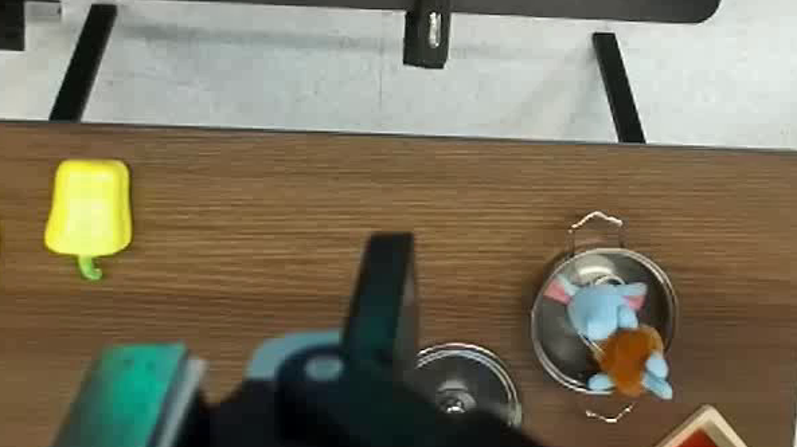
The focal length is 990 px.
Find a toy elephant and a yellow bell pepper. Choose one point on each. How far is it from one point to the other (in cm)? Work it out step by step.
Toy elephant: at (620, 334), depth ≈ 66.1 cm
Yellow bell pepper: at (92, 208), depth ≈ 60.5 cm
Gap in the image plane ≈ 34.0 cm
Depth gap = 66.1 - 60.5 = 5.6 cm
Distance = √(gap in the image plane² + depth gap²) = √(34.0² + 5.6²) = 34.5 cm
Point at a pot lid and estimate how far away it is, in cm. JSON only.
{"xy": [475, 372], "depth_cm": 67.2}
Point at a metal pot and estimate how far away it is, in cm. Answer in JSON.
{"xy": [561, 344], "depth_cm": 68.0}
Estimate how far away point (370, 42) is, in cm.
140.6
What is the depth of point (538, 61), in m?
1.443
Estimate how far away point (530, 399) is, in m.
0.684
